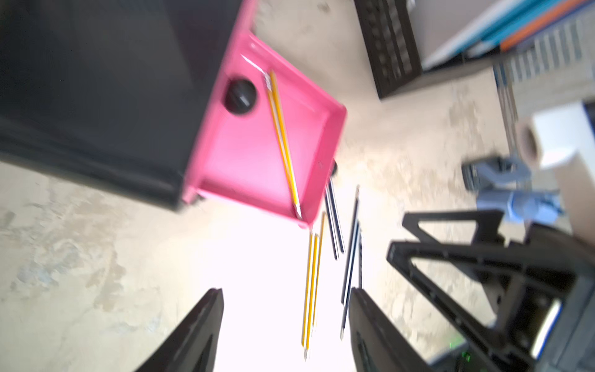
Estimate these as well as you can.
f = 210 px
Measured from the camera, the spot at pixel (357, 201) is 0.362 m away.
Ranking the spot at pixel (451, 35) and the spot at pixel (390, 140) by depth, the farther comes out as the spot at pixel (390, 140).
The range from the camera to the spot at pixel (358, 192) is 0.364 m.
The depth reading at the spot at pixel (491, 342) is 0.110 m.
